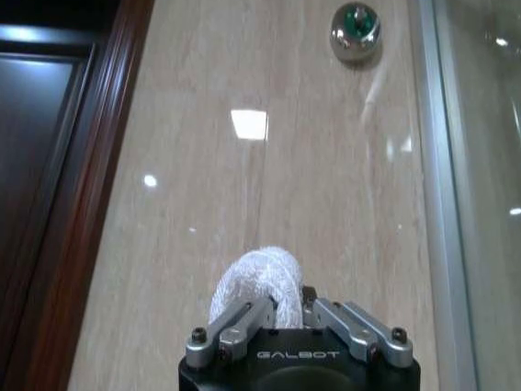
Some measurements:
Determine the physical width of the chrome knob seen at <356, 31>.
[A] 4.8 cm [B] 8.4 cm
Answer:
B
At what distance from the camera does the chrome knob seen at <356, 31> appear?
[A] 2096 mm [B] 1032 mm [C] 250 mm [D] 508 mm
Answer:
D
